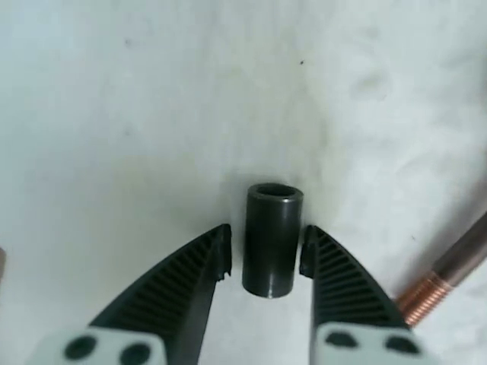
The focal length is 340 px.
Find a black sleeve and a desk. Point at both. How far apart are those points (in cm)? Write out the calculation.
Black sleeve: at (272, 228), depth ≈ 11.6 cm
Desk: at (152, 91), depth ≈ 11.7 cm
Gap in the image plane ≈ 6.2 cm
Depth gap = 11.7 - 11.6 = 0.1 cm
Total distance = √(gap in the image plane² + depth gap²) = √(6.2² + 0.1²) = 6.2 cm
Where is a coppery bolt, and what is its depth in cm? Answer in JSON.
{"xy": [447, 274], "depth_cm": 12.3}
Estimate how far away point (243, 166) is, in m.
0.122
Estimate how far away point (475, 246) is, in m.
0.119
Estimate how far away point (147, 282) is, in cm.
9.7
